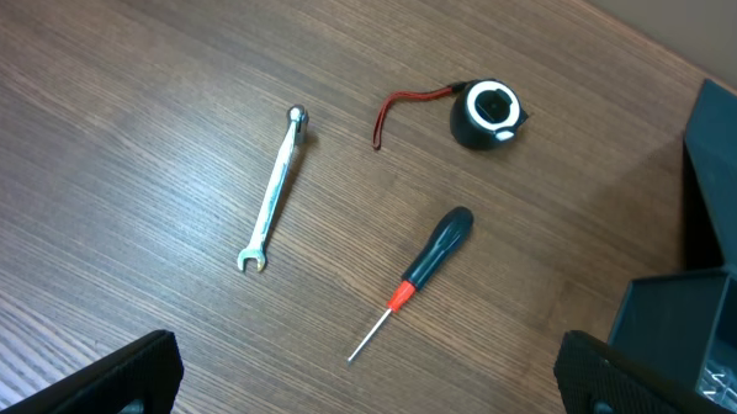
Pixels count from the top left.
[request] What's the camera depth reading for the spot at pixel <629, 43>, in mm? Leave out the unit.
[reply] 406
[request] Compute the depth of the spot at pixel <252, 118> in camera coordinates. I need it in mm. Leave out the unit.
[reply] 327
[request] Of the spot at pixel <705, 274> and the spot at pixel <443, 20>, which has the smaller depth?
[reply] spot at pixel <705, 274>
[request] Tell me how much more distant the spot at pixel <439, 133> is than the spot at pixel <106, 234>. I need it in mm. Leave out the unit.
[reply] 60
